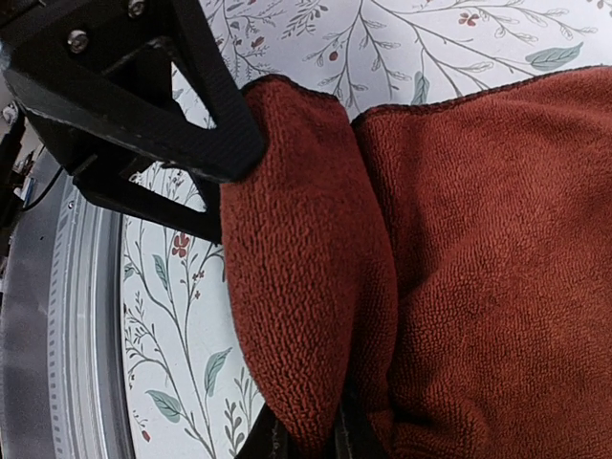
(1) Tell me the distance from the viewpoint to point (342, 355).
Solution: 3.0 in, roughly.
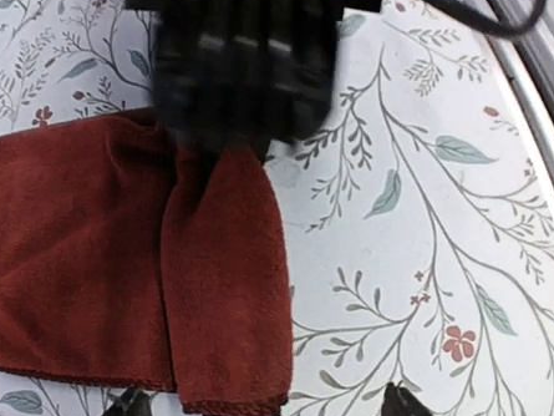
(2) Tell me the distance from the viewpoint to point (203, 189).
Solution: 7.0 in, roughly.
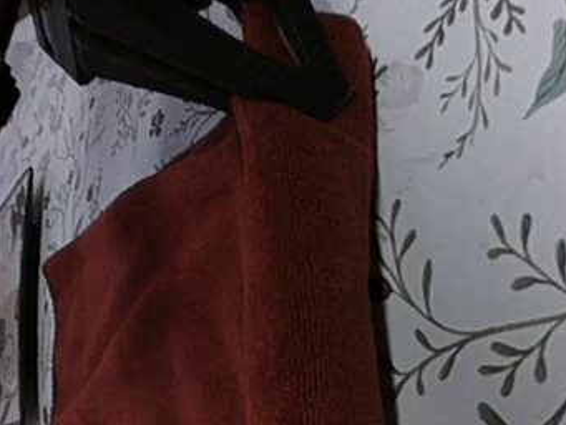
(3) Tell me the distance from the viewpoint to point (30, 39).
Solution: 26.3 in, roughly.
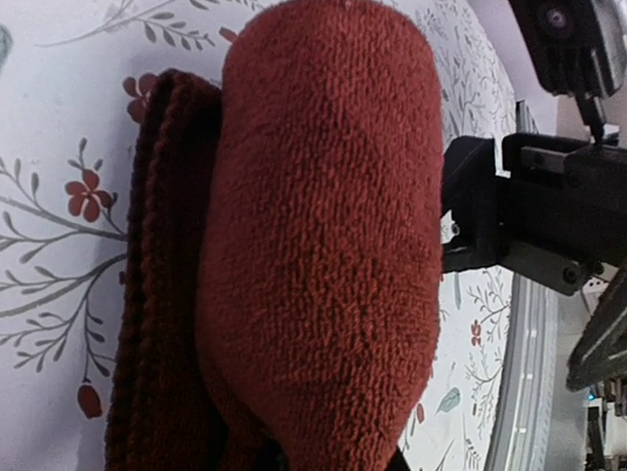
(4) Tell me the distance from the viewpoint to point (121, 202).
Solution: 3.8 in, roughly.
